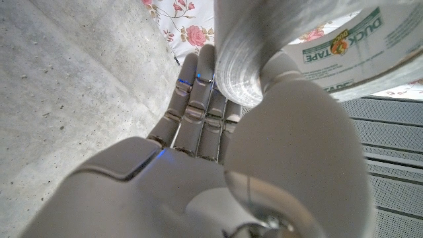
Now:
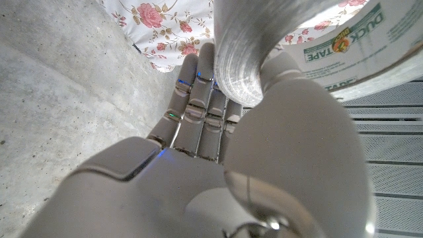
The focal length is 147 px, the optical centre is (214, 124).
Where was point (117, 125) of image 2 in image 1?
[147, 126]
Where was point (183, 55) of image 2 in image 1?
hidden
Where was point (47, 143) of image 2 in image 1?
[91, 133]
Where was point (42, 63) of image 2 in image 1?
[102, 66]
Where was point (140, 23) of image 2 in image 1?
[185, 41]
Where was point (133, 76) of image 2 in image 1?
[167, 83]
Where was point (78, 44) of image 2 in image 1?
[130, 52]
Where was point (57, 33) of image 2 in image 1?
[117, 42]
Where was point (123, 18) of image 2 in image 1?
[172, 35]
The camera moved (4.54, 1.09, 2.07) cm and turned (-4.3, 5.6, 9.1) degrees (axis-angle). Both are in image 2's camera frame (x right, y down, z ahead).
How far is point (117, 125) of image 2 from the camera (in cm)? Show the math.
Same point in image 1: (147, 126)
Lens distortion: small
Corrected for the turn = (147, 126) rotated by (4.3, -5.6, -9.1) degrees = (129, 127)
Parallax in x = 129 - 117 = 12 px
Pixels from centre = 129 - 214 = -85 px
Depth = (focal length * move right - pixels from centre * move ahead) / parallax = (147 * 4.54 - (-85) * 2.07) / 12 = (667.38 - (-175.95)) / 12 = 843.33 / 12 = 70.3 cm
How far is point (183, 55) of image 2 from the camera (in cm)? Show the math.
Same point in image 1: hidden, so can't triangulate
Depth: about 64.2 cm
